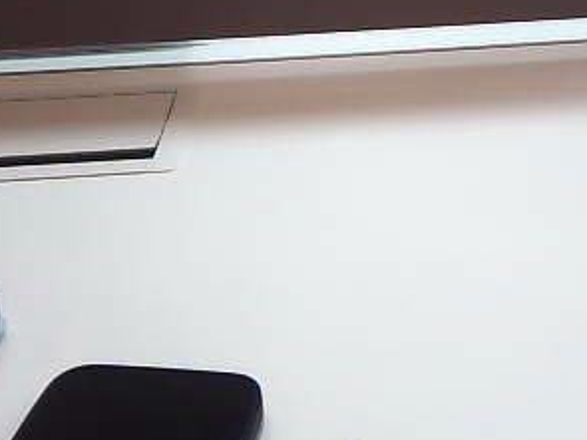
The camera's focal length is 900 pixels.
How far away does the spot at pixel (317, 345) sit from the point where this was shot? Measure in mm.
370 mm
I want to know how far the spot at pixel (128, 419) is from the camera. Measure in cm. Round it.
33 cm
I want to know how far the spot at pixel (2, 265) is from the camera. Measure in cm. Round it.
44 cm
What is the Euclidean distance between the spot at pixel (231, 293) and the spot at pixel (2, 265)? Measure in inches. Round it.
5 in
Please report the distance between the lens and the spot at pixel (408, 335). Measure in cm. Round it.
37 cm
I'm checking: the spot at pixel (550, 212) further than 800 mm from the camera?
nope
